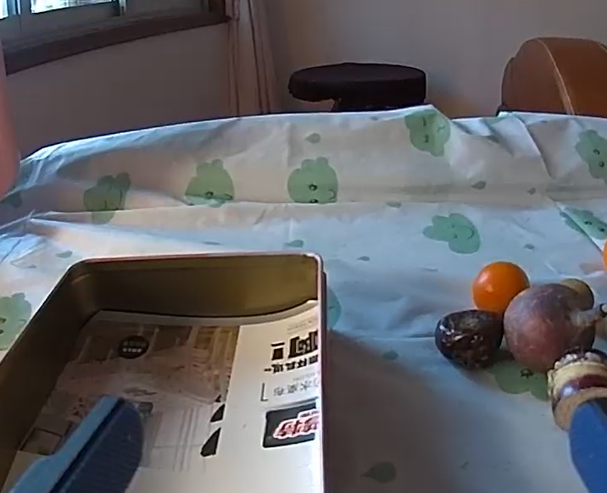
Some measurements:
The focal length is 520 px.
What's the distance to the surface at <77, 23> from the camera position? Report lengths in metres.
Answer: 1.488m
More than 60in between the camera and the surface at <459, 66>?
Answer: yes
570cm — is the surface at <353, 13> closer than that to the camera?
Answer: yes
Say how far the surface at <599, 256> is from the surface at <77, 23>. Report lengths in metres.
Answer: 1.679m
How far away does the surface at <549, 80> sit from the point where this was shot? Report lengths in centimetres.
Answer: 134.2cm
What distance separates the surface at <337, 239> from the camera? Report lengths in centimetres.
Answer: 39.1cm
